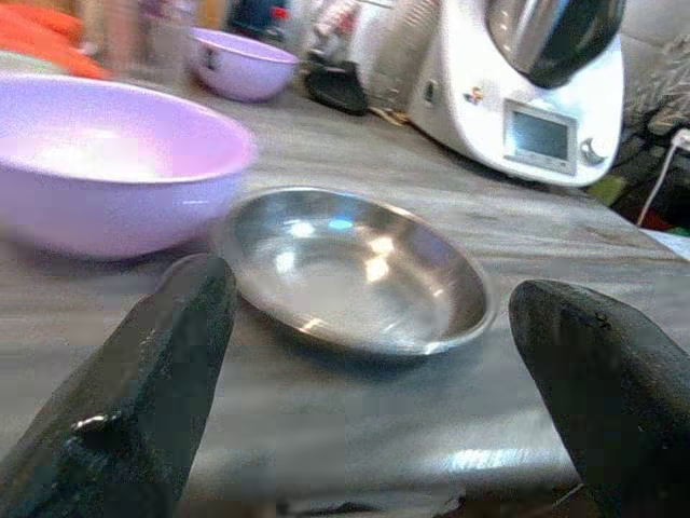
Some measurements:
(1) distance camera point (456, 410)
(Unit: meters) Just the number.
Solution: 0.204
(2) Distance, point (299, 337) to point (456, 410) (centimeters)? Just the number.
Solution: 8.1
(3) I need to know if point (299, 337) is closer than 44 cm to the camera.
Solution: Yep.
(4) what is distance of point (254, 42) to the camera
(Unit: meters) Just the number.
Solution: 0.607
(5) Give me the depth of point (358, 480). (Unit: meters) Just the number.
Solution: 0.164
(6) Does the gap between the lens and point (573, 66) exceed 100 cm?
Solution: Nope.
